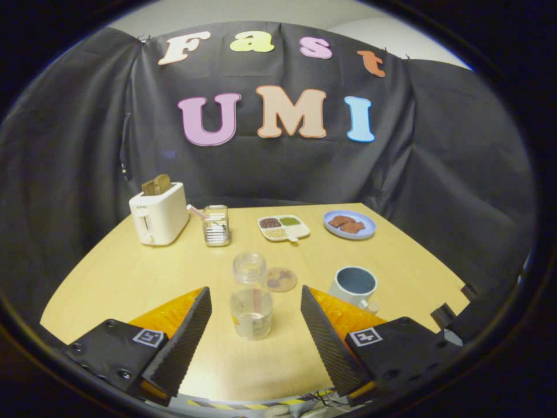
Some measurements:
in the picture how much farther away the spot at x=408, y=187 is than the spot at x=139, y=172
Answer in cm.
The spot at x=408, y=187 is 25 cm farther back.
Where along the depth axis is the spot at x=249, y=82, counting from the camera in cm?
Approximately 67 cm.
Give me the depth of the spot at x=305, y=145. Answer in cm.
The camera is 82 cm from the spot at x=305, y=145.
The spot at x=412, y=244 is less than 40 cm from camera, true? (Y/N)
N
Distance of the spot at x=104, y=263 from the lens in cm?
It's roughly 34 cm from the lens.
For this image, determine the depth of the spot at x=192, y=318. Answer in cm.
Depth: 9 cm.
